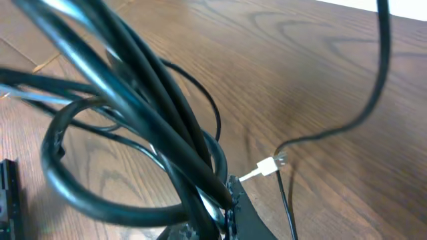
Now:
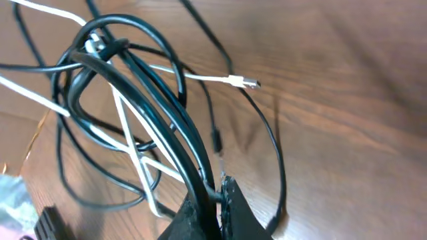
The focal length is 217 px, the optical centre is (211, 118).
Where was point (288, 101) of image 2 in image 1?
[313, 167]
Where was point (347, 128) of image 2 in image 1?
[367, 223]
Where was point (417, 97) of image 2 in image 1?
out of view
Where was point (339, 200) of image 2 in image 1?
out of view
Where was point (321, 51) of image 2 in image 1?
[362, 137]
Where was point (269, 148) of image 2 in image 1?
[281, 207]
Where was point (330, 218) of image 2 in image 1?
out of view
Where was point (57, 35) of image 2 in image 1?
out of view
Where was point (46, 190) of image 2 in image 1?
[13, 139]
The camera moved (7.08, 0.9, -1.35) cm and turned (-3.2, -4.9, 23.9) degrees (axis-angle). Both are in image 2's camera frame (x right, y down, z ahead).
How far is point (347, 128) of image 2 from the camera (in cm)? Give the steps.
In image 1: (367, 223)
Lens distortion: small
With the camera's turn undone = (367, 223) rotated by (3.2, 4.9, -23.9) degrees = (423, 137)
Parallax in x = 423 - 347 = 76 px
Pixels from centre = 423 - 211 = 212 px
Depth = (focal length × move right - pixels from centre × move ahead) / parallax = (217 × 7.08 - 212 × (-1.35)) / 76 = (1536.36 - (-286.2)) / 76 = 1822.56 / 76 = 24.0 cm
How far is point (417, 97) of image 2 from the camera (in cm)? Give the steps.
In image 1: out of view, so can't triangulate
Depth ≈ 21.1 cm
